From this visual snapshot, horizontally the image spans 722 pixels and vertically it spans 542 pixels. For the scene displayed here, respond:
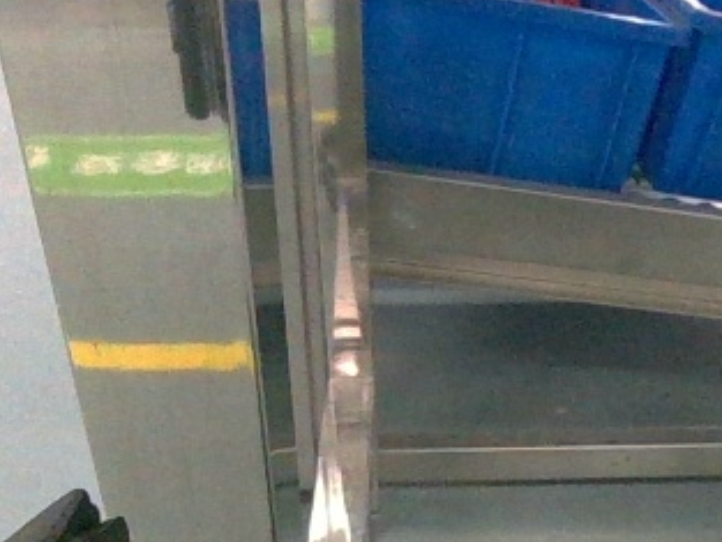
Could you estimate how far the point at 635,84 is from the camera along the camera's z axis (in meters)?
0.812

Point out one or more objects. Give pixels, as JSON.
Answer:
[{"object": "steel post", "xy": [164, 324]}]

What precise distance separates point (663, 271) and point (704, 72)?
18.2 centimetres

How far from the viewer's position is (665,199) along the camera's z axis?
0.848 m

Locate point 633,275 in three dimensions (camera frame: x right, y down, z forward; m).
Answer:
(0.254, 0.004, 0.856)

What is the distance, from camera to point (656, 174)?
86.7cm

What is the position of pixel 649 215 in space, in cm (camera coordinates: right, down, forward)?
(26.0, -5.0, 82.7)

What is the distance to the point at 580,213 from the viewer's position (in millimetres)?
827

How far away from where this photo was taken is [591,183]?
2.825 ft

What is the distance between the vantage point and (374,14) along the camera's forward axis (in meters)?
0.793

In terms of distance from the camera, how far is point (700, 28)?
0.788 metres

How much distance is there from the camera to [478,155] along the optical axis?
850 mm
